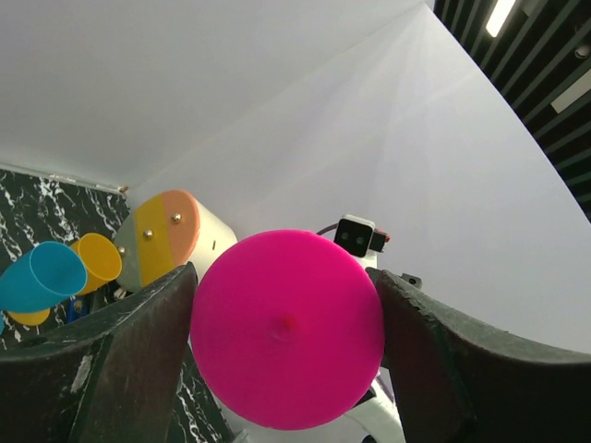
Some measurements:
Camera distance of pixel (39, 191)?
748 millimetres
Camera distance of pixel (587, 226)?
709 millimetres
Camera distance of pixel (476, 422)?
66 millimetres
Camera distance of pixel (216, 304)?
124 millimetres
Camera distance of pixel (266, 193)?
957 millimetres
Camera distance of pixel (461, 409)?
70 millimetres
